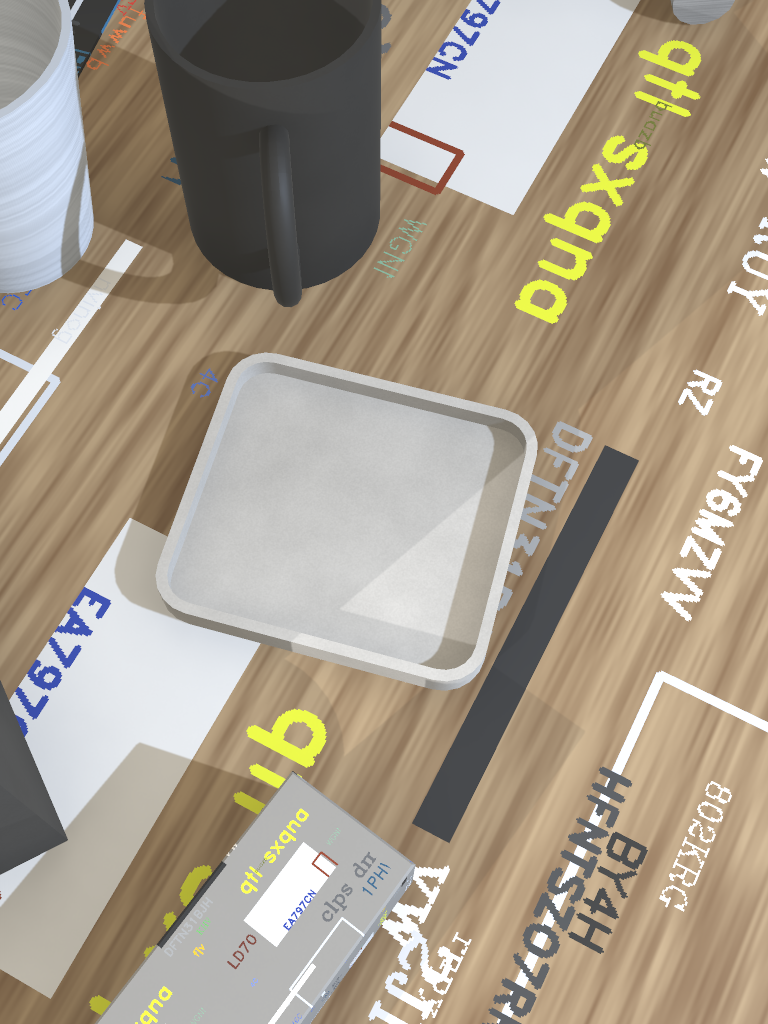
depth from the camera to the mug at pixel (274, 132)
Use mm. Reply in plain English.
The mug at pixel (274, 132) sits 420 millimeters from the camera.
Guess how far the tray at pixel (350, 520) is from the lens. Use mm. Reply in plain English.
The z-distance from the camera to the tray at pixel (350, 520) is 468 millimeters.
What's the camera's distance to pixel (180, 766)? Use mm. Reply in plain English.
The scene depth at pixel (180, 766) is 434 millimeters.
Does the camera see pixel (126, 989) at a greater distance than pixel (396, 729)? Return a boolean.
false
